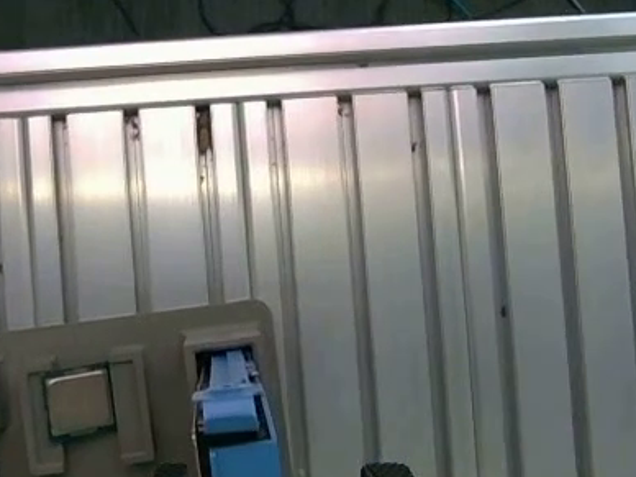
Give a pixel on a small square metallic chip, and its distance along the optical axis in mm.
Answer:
(79, 402), 325 mm

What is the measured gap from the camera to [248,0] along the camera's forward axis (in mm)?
1205

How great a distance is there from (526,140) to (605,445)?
0.178 meters

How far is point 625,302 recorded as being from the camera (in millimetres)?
393

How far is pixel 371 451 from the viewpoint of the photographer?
36.8 centimetres

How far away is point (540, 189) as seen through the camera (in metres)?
0.387

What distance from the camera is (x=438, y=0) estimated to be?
1267mm

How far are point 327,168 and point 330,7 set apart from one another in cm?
94.9

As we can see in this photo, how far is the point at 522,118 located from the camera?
387 millimetres

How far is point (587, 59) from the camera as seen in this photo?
392 millimetres

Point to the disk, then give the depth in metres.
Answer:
(243,469), 0.197 metres

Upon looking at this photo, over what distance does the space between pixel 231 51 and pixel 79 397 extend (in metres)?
0.205

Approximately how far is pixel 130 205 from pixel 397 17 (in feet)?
3.340

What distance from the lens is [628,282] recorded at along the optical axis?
0.393m

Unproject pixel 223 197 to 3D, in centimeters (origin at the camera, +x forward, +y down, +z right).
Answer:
(35.8, -2.3, -5.3)

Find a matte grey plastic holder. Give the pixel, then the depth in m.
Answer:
(94,340), 0.335 m

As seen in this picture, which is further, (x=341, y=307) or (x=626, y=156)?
(x=626, y=156)

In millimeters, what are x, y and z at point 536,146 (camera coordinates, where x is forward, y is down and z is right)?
(388, -52, 123)

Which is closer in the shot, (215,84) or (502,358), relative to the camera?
(215,84)
